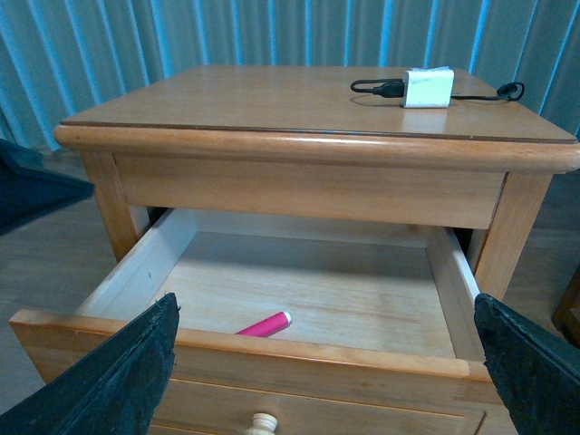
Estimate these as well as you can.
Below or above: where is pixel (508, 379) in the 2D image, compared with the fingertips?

Pixel (508, 379) appears below the fingertips in the 2D image.

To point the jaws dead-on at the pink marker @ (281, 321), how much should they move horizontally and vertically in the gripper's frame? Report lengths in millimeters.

Go 18mm to the left and 204mm down.

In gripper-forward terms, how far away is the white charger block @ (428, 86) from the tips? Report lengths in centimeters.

Something like 29.7cm.

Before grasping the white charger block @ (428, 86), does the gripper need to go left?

No.

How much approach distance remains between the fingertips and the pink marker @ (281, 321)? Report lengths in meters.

0.194m forward.

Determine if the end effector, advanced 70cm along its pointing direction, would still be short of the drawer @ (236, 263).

No.

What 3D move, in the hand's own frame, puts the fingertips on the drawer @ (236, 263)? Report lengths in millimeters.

The gripper should go 78mm to the left, 211mm down and 302mm forward.

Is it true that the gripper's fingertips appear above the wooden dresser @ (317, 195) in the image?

No.

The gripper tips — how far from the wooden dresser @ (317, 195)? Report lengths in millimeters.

Looks like 242mm.

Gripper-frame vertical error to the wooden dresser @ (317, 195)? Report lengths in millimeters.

Move 77mm down.

